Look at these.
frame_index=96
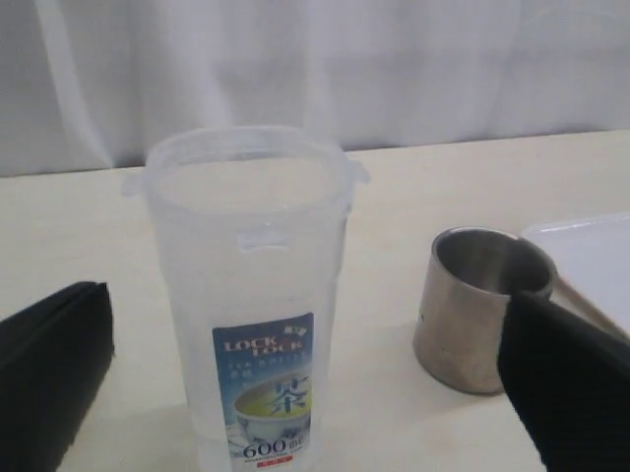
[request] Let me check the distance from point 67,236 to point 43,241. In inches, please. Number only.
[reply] 0.7
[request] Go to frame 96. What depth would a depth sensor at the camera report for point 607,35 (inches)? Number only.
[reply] 24.5
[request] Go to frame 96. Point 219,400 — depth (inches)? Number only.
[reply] 7.8
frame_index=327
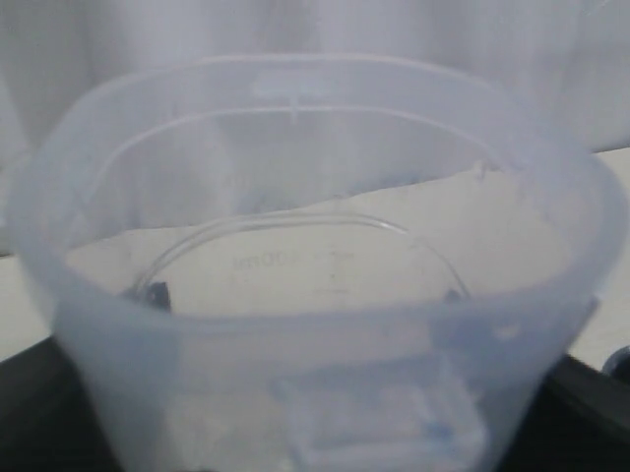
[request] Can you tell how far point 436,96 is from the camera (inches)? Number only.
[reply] 18.3
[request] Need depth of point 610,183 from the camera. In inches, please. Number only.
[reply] 18.6
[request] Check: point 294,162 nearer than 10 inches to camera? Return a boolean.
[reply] False
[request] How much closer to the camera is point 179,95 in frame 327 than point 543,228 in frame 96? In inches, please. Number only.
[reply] 2.4
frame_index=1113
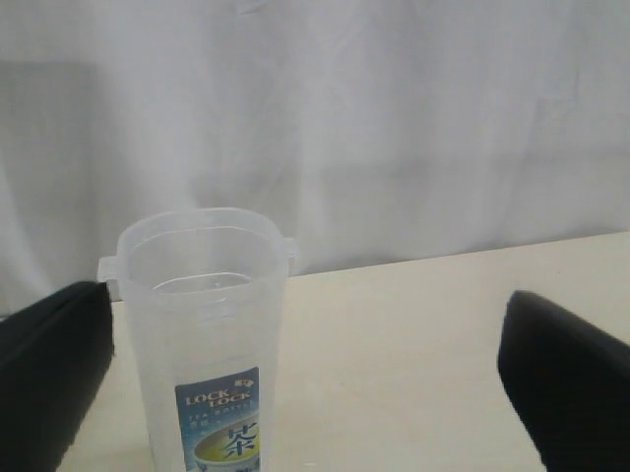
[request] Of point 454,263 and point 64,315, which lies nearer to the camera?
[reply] point 64,315
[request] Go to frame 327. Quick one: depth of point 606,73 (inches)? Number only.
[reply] 20.1
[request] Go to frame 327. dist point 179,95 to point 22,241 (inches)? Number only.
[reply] 6.6
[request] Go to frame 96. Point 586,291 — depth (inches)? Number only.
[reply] 15.1
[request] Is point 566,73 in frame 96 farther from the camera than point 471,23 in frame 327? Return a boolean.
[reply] True
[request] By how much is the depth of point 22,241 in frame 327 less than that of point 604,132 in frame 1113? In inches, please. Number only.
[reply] 7.0
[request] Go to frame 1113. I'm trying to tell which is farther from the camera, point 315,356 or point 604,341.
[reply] point 315,356
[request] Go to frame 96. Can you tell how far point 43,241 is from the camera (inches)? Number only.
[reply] 16.4
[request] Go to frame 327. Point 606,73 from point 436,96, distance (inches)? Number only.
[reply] 7.7
